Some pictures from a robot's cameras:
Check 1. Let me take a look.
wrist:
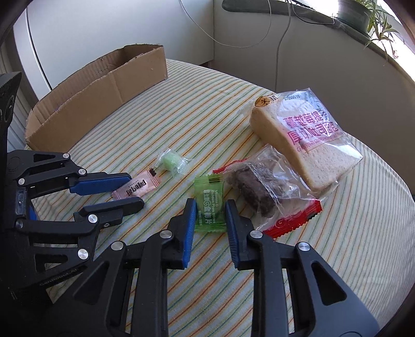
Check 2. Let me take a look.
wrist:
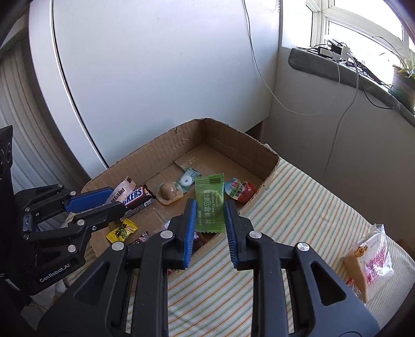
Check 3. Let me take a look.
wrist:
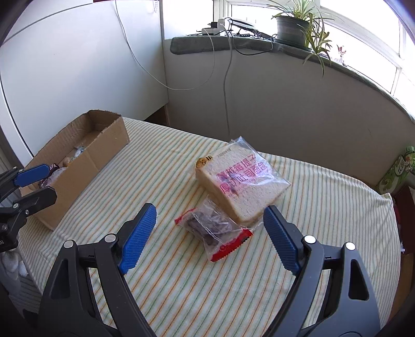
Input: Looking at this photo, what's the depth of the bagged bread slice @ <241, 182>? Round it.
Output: 8in.
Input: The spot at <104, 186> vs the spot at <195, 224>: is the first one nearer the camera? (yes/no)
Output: No.
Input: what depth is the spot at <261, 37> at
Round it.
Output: 25in.
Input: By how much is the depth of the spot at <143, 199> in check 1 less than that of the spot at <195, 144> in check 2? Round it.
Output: 7in.
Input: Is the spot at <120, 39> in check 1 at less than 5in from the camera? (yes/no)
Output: No.
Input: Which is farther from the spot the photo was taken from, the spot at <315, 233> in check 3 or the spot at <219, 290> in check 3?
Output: The spot at <315, 233> in check 3.
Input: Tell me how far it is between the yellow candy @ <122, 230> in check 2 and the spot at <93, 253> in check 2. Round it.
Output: 3in.
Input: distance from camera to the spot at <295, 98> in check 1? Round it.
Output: 6in.
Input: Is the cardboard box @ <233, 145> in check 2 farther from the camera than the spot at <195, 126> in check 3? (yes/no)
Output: No.
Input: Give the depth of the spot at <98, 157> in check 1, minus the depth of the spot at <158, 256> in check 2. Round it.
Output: 4in.
